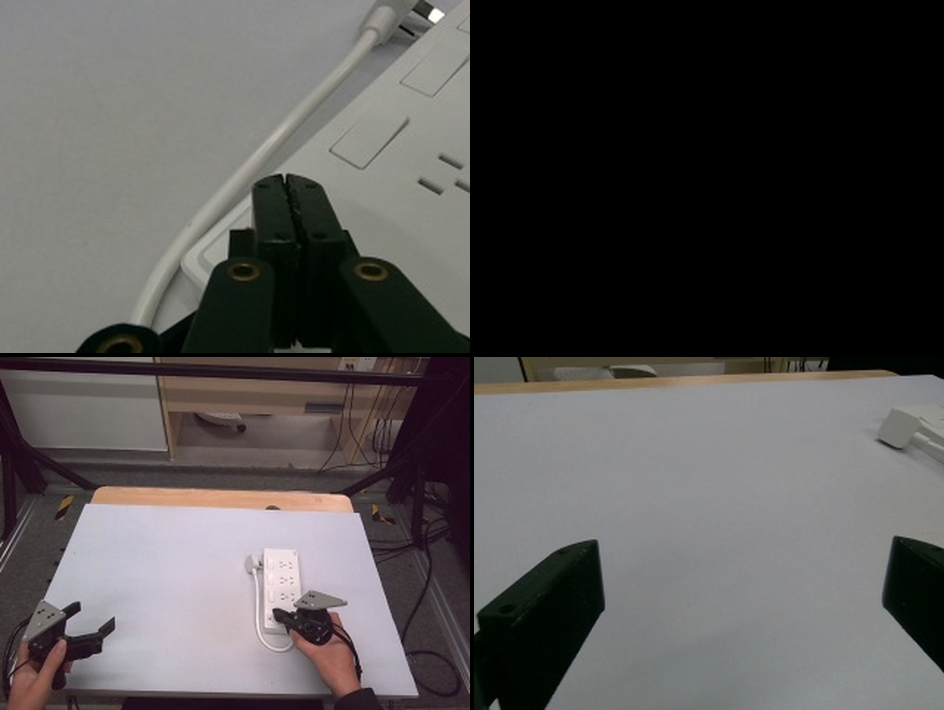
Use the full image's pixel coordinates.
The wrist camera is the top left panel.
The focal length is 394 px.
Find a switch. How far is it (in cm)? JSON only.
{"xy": [369, 139], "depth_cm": 13.5}
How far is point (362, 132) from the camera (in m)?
0.14
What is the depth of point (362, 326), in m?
0.06
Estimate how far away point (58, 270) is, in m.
0.15
